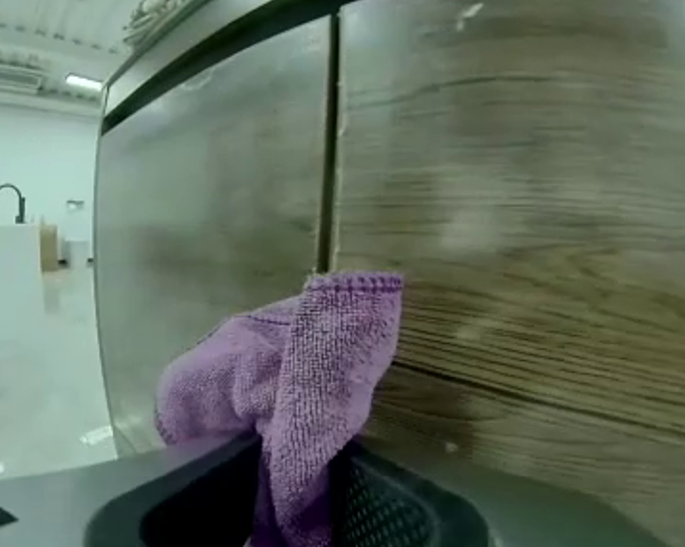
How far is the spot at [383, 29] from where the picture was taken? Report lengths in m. 0.132 metres.
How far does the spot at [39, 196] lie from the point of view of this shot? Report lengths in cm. 289.1 centimetres.
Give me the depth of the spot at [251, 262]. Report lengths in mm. 181 millimetres.
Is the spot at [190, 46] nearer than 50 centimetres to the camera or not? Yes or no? Yes.
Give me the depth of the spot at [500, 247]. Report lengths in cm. 11.7 centimetres.
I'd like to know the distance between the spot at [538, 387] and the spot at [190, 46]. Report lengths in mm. 343 millimetres.
